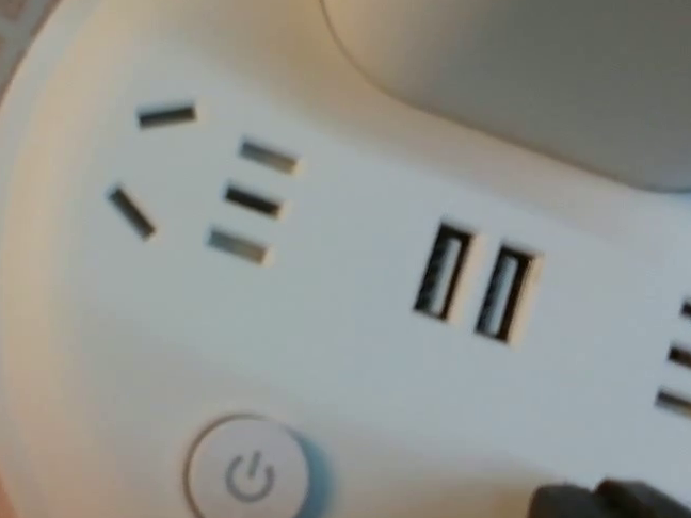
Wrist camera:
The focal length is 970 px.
how far pixel (214, 112) from the round power button at pixel (250, 476)
Tell me briefly.
Around 4.5 cm.
